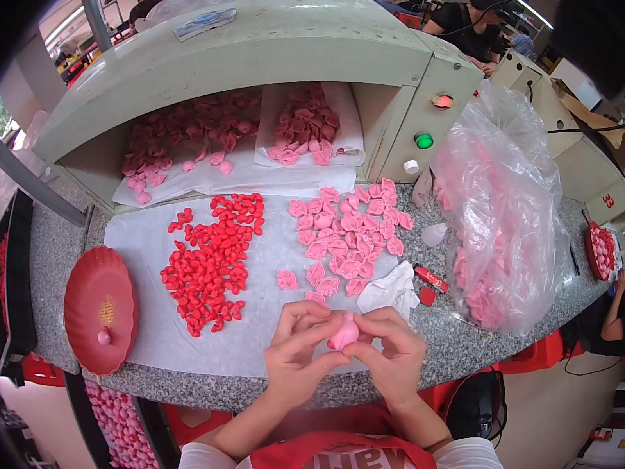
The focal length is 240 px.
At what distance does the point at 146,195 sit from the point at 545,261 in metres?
0.751

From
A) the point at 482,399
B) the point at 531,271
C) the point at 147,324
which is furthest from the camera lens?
the point at 482,399

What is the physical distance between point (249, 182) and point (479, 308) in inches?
18.83

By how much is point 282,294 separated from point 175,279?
0.608 feet

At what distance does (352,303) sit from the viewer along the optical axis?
1.190ft

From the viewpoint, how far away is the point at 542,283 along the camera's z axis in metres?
0.242

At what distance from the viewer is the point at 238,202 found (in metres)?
0.417

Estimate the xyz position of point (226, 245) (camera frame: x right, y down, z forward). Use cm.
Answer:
(-13.8, 1.6, 36.8)

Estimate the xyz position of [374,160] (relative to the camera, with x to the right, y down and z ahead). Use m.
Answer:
(0.102, -0.124, 0.377)

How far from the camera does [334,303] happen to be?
0.357 m

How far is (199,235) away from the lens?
1.262 feet

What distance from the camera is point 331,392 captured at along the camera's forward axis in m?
0.309

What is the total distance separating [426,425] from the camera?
22.5 centimetres

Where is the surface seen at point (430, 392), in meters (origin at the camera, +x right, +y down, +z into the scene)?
(0.343, 0.456, 0.525)

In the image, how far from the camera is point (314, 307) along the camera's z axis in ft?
0.764

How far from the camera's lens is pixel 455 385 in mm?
480

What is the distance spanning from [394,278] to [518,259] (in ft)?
0.735

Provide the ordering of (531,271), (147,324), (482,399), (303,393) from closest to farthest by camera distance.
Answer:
1. (303,393)
2. (531,271)
3. (147,324)
4. (482,399)

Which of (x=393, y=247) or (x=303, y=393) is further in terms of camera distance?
(x=393, y=247)

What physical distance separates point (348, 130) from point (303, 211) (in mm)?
183

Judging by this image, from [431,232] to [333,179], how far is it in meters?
0.197

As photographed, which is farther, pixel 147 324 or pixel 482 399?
pixel 482 399

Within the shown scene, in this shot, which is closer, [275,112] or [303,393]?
[303,393]
